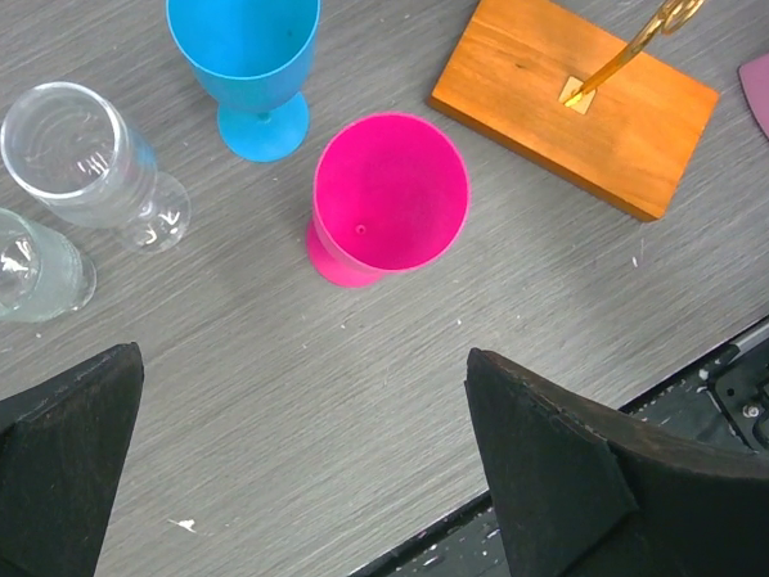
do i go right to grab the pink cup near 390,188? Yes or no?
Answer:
Yes
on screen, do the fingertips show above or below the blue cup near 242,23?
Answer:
Below
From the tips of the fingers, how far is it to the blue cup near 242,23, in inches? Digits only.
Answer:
11.4
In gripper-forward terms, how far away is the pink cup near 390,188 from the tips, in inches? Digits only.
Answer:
8.0
